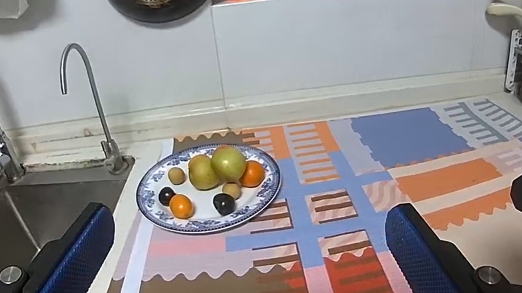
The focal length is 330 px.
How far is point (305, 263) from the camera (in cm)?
33.7
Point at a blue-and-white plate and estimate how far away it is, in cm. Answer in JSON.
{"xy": [254, 213], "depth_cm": 40.8}
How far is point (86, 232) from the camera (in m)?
0.088
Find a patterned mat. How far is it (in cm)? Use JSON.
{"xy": [307, 284], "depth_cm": 31.0}
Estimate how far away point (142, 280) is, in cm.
33.2
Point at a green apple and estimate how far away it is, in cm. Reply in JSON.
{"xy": [230, 163], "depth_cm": 44.0}
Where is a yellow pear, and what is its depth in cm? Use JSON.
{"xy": [203, 171], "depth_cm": 46.2}
